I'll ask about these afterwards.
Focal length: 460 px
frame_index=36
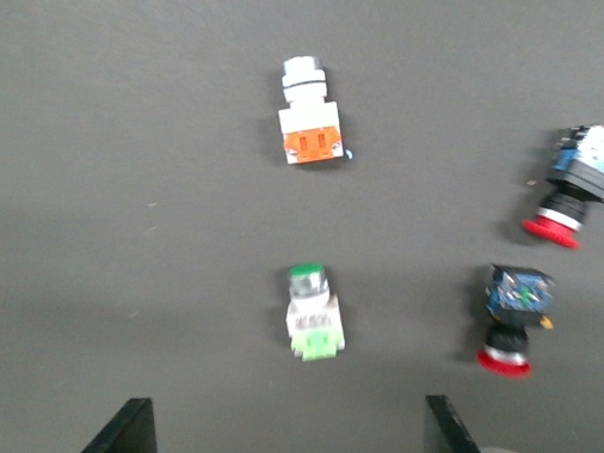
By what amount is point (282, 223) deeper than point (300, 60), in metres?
Approximately 0.046 meters
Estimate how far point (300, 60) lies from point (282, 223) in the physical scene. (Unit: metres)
Approximately 0.110 meters
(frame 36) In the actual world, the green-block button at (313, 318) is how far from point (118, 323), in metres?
Approximately 0.152 meters
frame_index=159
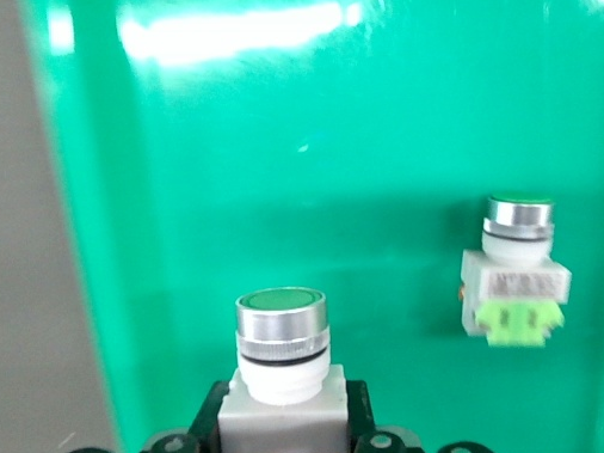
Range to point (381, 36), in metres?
Approximately 0.197 meters
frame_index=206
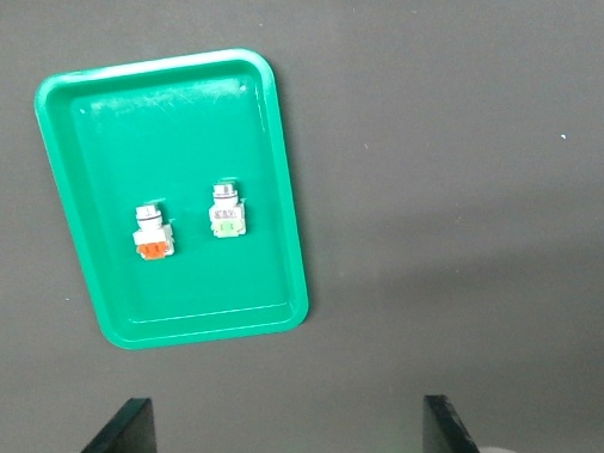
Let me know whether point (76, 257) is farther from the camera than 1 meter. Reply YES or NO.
NO
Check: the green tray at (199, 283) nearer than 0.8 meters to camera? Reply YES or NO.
YES
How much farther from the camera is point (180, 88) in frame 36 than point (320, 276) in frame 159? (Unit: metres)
0.099 meters
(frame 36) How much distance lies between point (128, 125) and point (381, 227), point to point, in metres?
Approximately 0.190 meters
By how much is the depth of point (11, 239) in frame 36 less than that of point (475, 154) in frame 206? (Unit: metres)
0.200 meters
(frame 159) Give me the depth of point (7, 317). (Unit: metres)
Approximately 0.237 meters
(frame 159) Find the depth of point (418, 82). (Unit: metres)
Approximately 0.200 meters
